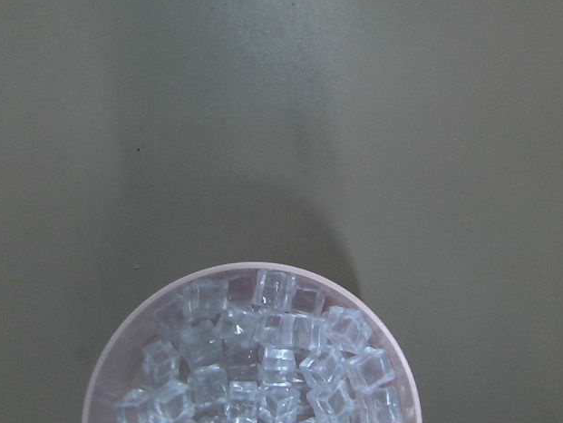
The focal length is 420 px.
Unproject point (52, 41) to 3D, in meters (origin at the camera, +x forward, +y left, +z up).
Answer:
(0.342, 0.187, 0.139)

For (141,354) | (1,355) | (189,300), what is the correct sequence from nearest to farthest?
(189,300), (141,354), (1,355)

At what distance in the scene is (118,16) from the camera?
34.3cm

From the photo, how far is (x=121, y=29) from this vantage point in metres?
0.343

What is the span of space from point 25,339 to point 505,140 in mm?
425

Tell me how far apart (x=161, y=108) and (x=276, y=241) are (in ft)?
0.468

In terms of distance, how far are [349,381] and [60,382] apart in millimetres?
236

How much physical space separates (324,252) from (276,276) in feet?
0.251

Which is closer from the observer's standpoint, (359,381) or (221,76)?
(359,381)

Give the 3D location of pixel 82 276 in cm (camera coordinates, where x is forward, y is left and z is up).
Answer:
(34.2, 16.2, -5.3)

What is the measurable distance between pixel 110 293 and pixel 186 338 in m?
0.102

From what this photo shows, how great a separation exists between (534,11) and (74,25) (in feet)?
1.242

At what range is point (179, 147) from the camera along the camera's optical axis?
0.343 meters

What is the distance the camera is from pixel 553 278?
343 millimetres

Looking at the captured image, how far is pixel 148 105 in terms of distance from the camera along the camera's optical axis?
1.124 feet

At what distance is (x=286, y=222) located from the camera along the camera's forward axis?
34.3 centimetres

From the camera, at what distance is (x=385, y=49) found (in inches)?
13.51

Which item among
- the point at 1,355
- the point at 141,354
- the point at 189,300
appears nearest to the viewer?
the point at 189,300

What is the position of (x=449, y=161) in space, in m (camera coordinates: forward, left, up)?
(0.343, -0.138, 0.041)

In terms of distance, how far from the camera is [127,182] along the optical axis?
34.3 centimetres

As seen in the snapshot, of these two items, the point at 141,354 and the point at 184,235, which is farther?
the point at 184,235

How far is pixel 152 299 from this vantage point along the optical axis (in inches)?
9.67

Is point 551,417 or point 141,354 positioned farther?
point 551,417
